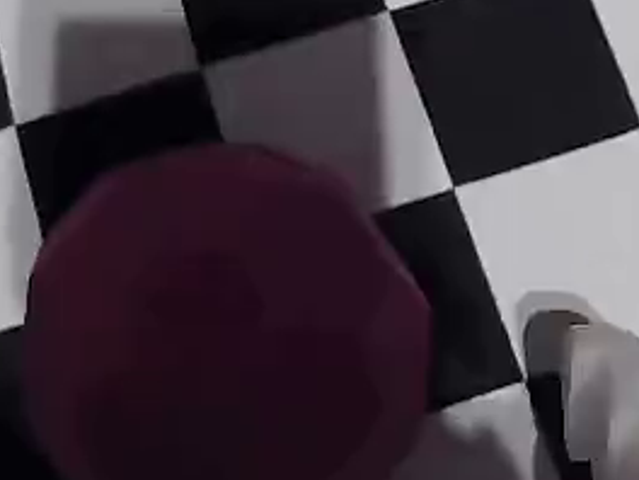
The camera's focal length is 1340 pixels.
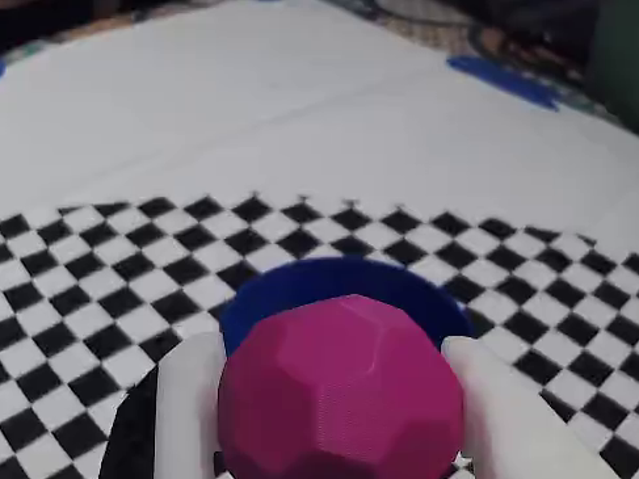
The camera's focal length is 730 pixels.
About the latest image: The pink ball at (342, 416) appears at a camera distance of 9 cm.
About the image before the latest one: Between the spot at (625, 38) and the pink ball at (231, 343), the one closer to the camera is the pink ball at (231, 343).
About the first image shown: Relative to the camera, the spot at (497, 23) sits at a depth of 14 cm.
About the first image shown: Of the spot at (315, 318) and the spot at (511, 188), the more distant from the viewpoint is the spot at (511, 188).
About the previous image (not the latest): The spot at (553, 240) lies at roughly 13 cm from the camera.
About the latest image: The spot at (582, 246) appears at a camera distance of 40 cm.
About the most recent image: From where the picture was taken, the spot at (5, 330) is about 32 cm away.
